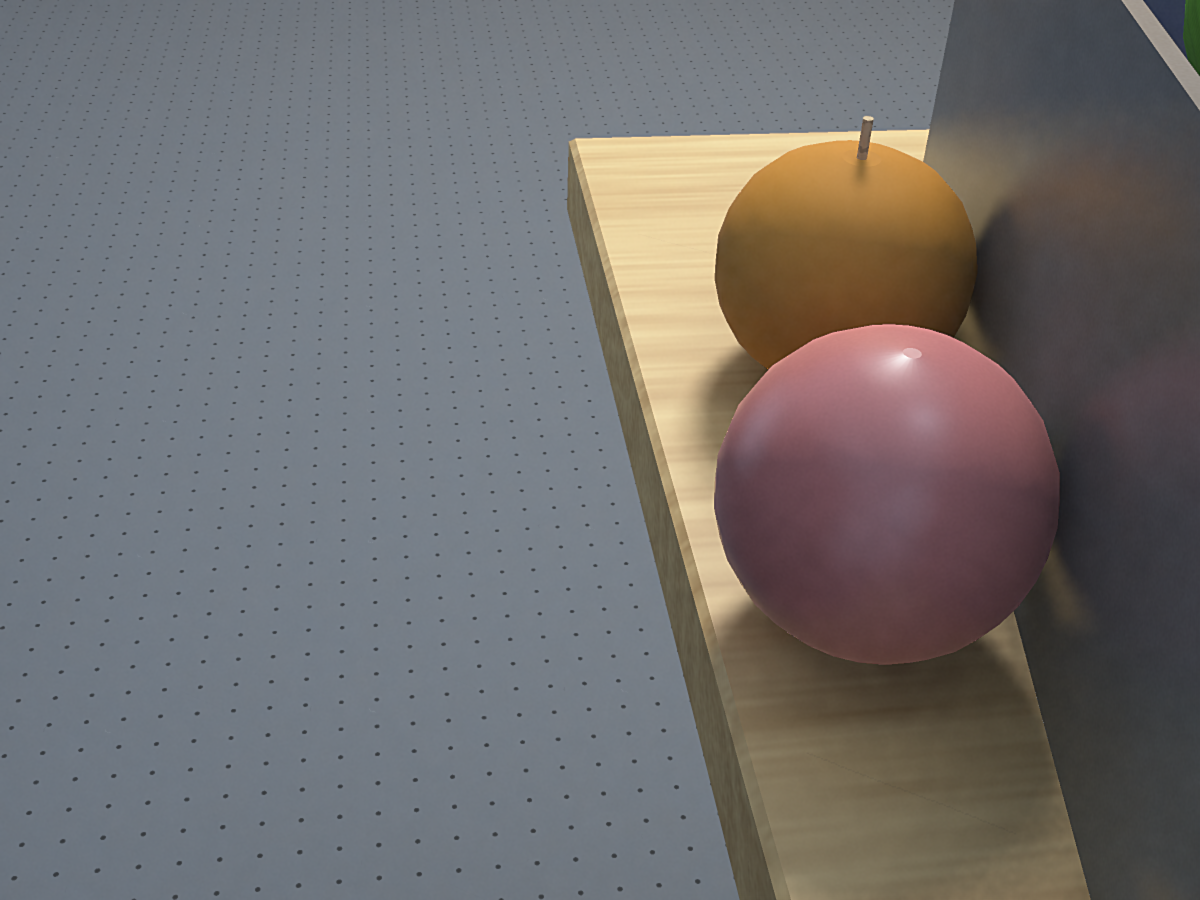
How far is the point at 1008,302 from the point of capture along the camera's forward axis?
12.43 inches

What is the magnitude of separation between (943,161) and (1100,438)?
0.164 meters

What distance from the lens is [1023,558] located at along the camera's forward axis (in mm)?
250

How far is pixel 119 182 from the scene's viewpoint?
1.912 meters

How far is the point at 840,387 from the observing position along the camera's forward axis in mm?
250

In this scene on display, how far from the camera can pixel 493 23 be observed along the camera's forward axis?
7.988 ft

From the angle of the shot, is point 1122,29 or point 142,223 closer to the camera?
point 1122,29

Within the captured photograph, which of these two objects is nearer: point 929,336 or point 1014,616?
point 929,336

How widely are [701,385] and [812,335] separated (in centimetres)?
4.1

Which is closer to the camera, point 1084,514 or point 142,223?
point 1084,514

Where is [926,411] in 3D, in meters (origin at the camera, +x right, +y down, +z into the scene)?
(0.058, -0.007, 0.244)

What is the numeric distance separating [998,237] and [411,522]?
3.562 ft

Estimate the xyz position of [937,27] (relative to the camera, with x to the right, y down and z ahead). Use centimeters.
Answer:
(61.0, -76.4, 250.0)

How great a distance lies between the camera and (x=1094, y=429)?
0.253 metres

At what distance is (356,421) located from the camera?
149.7cm

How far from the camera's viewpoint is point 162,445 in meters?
1.452

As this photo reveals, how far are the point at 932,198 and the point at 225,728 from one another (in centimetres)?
95.9
